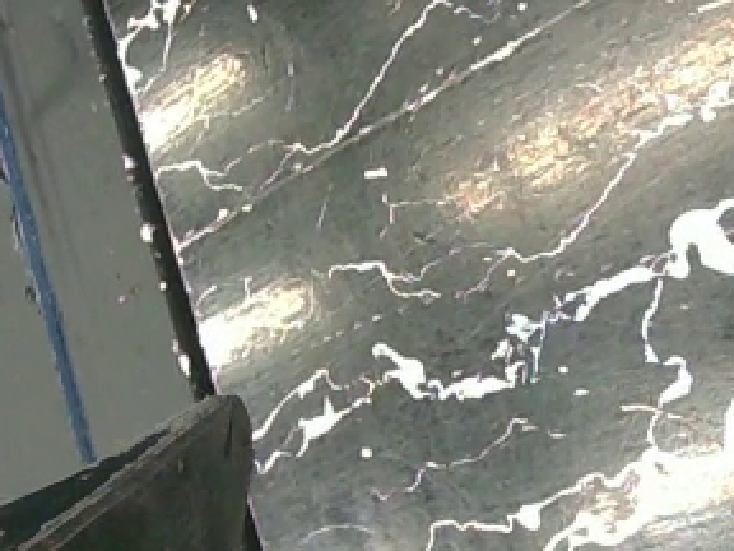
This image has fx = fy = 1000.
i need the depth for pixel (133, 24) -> 385 mm
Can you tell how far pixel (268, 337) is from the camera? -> 340 mm
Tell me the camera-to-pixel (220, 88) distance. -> 357 mm
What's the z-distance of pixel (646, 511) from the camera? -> 256 mm
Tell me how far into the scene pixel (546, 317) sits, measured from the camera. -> 276 mm
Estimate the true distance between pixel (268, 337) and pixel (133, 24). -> 131 mm
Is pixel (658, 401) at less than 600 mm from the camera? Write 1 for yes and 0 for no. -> 1
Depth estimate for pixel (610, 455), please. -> 263 mm
